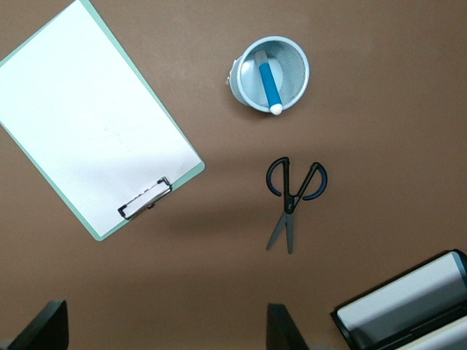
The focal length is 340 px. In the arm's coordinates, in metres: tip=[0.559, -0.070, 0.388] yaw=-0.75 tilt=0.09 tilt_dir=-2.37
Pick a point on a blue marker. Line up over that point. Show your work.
Blue marker: pixel (262, 60)
Where the gripper would land: (184, 177)
Offset right in the image ≈ 0.112 m
Offset up in the image ≈ 0.171 m
Image right, in the arm's axes = (cos(yaw), sin(yaw)) = (cos(-0.75), sin(-0.75)) = (0.732, -0.682)
Image up, in the arm's axes = (-sin(yaw), cos(yaw)) = (0.682, 0.732)
Move = offset right × image right + offset up × image up = 0.112 × (0.732, -0.682) + 0.171 × (0.682, 0.732) = (0.199, 0.049) m
Target = tip + move = (0.559, -0.070) + (0.199, 0.049) = (0.758, -0.021) m
Length of the move = √(0.199² + 0.049²) = 0.205 m
Lined up already (within 0.02 m)? 0.205 ≥ 0.02, so no
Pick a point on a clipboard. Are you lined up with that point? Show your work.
Clipboard: pixel (70, 96)
Where the gripper would land: (184, 177)
Offset right in the image ≈ -0.171 m
Offset up in the image ≈ 0.126 m
Image right, in the arm's axes = (cos(yaw), sin(yaw)) = (cos(-0.75), sin(-0.75)) = (0.732, -0.682)
Image up, in the arm's axes = (-sin(yaw), cos(yaw)) = (0.682, 0.732)
Move = offset right × image right + offset up × image up = -0.171 × (0.732, -0.682) + 0.126 × (0.682, 0.732) = (-0.039, 0.209) m
Target = tip + move = (0.559, -0.070) + (-0.039, 0.209) = (0.520, 0.139) m
Length of the move = √((-0.039)² + 0.209²) = 0.213 m
Lined up (within 0.02 m)? 0.213 ≥ 0.02, so no
